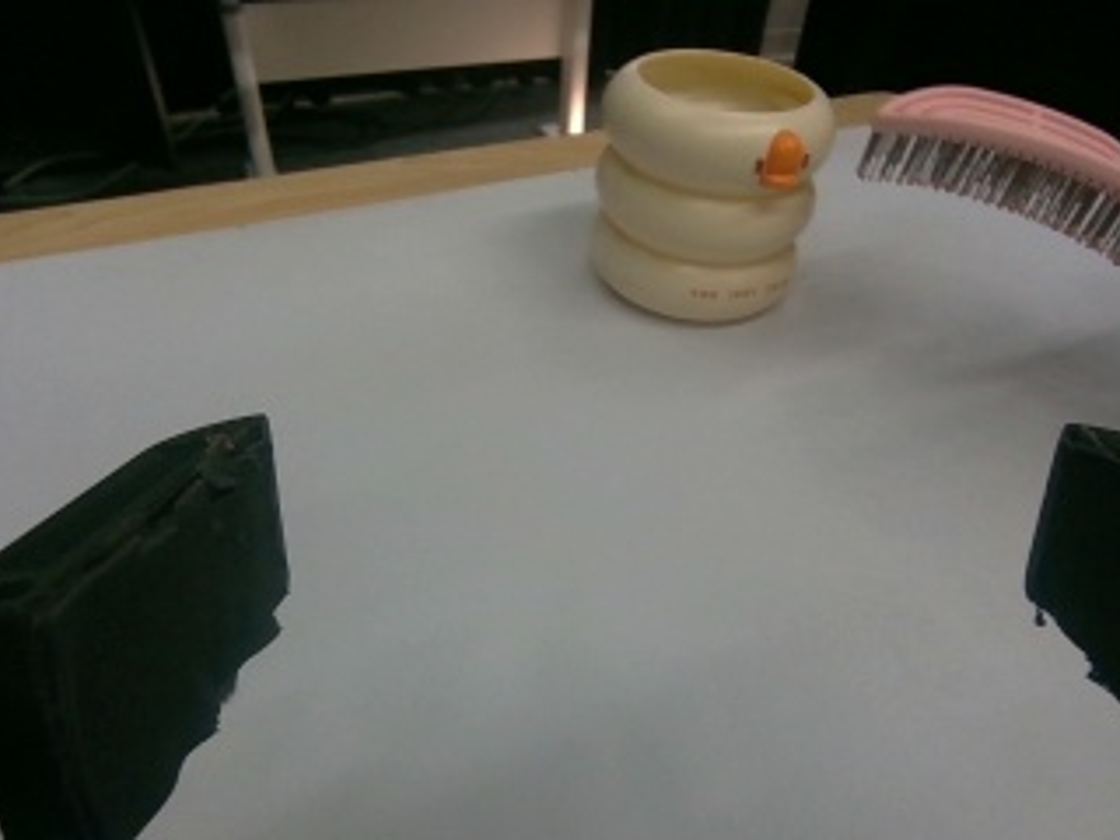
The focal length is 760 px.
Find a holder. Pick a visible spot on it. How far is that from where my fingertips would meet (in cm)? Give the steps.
Where the fingertips would meet: at (649, 471), depth: about 11.4 cm
Holder: at (708, 180), depth: about 31.1 cm
Forward = object depth - fingertip depth = 31.1 - 11.4 = 19.7 cm
Right of the fingertips: about 4.1 cm
Down from the fingertips: about -10.6 cm
Distance = sqrt(forward^2 + right^2 + down^2) = sqrt(19.7^2 + 4.1^2 + (-10.6)^2) = 22.7 cm
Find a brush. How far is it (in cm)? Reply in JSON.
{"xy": [1020, 169], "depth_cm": 28.0}
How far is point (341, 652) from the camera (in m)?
0.223
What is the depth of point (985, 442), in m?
0.316
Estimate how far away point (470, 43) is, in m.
1.718
